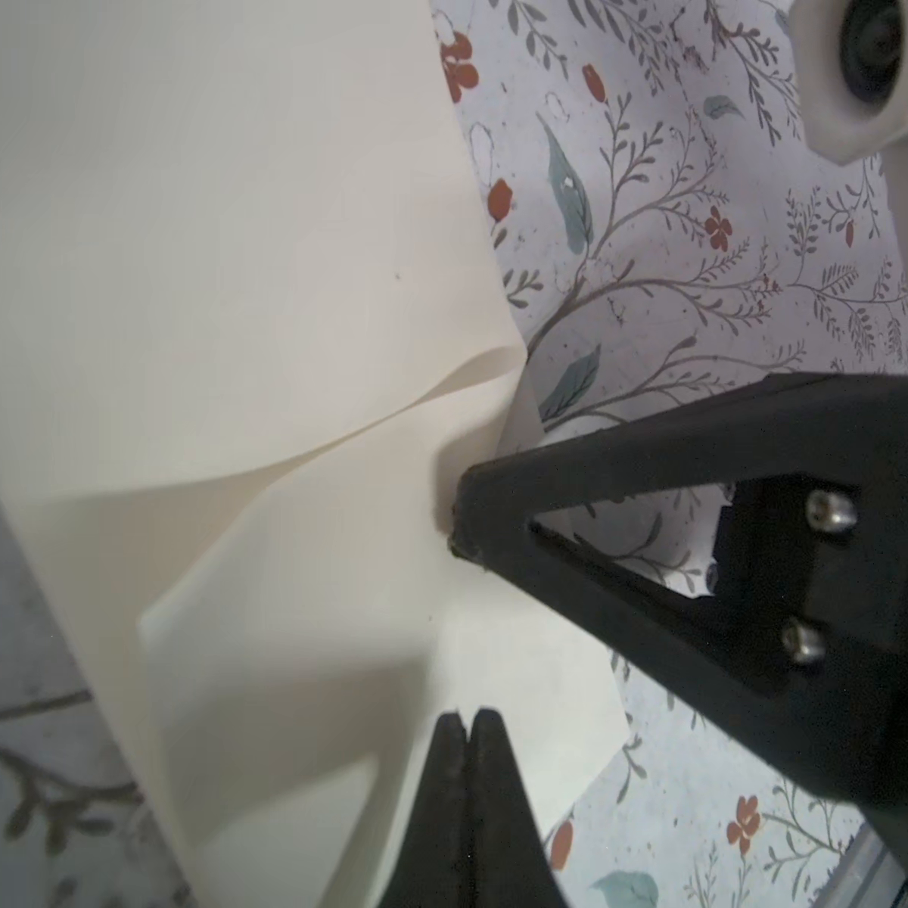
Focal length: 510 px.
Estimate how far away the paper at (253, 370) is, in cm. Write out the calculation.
Actual size ≈ 9.7 cm
Edge pixels: (0, 497), (490, 253)
Size in the image = √((490 - 0)² + (497 - 253)²) = 547 px
Distance from the camera = focal length · actual size / size in the image = 510 · 9.7 / 547 = 9.0 cm
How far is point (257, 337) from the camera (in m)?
0.09
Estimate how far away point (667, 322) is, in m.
0.15
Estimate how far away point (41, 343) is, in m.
0.07
